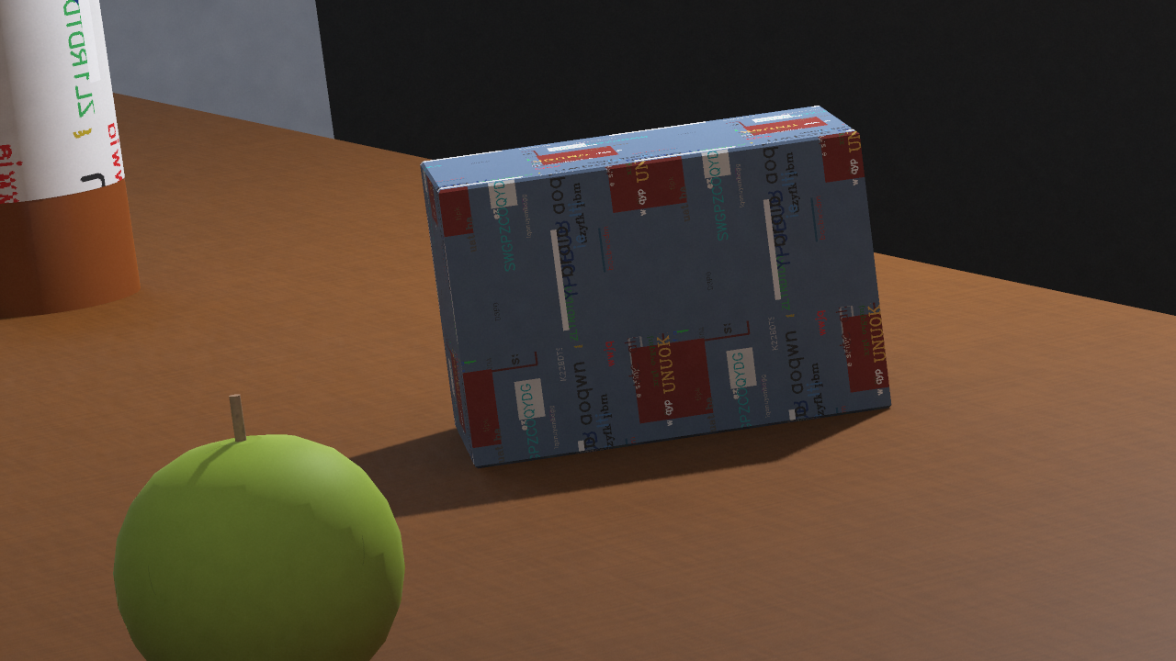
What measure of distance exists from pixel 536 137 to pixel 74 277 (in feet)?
2.60

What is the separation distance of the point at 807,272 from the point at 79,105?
16.89 inches

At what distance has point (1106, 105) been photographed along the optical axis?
6.062 ft

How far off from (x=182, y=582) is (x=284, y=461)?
0.115 ft

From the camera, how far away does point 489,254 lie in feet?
4.14

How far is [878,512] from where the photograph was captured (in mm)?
1156

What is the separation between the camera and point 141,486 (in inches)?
51.47

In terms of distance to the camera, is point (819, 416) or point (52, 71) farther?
point (52, 71)

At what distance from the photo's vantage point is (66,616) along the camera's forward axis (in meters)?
1.16

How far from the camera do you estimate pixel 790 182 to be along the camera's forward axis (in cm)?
126.8

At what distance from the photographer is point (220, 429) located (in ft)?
4.52

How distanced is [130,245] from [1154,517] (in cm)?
61.7

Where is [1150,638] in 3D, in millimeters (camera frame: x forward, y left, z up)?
(1002, -119, -65)

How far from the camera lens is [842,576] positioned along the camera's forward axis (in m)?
1.09

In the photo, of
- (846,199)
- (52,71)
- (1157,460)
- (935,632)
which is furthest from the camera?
(52,71)

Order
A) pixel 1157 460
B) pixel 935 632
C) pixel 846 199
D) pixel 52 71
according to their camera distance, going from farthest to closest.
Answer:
pixel 52 71, pixel 846 199, pixel 1157 460, pixel 935 632

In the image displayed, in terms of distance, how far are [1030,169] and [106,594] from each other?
0.81m

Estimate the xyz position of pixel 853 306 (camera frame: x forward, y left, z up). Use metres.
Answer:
(1.275, -0.072, 0.007)

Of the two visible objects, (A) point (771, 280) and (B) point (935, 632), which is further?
(A) point (771, 280)

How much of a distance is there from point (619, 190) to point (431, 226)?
7.0 cm

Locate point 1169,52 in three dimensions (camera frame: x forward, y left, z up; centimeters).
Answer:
(179.5, -22.1, 10.6)

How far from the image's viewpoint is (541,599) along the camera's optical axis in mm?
1110
